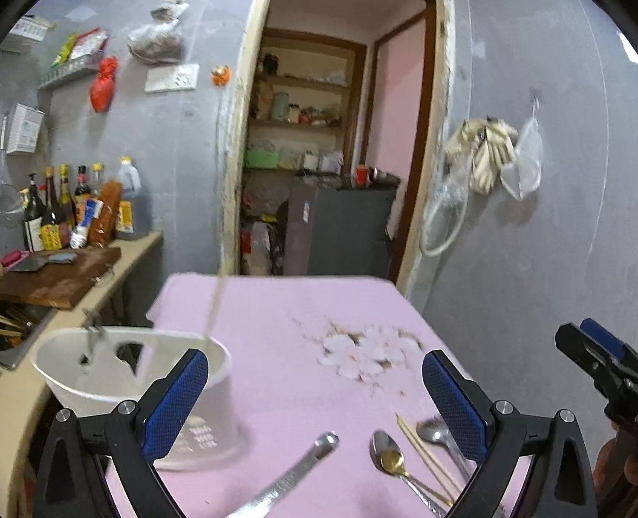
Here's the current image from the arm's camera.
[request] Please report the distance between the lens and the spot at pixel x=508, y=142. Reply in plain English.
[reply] Measured from the camera, the spot at pixel x=508, y=142 is 582 mm away.
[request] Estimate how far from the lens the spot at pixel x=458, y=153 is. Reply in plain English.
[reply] From the viewpoint of this photo, the spot at pixel x=458, y=153 is 769 mm away.
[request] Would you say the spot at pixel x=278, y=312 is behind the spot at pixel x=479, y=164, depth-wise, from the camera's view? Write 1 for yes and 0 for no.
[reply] 0
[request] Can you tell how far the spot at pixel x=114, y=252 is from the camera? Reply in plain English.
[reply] The scene depth at the spot at pixel x=114, y=252 is 502 mm.
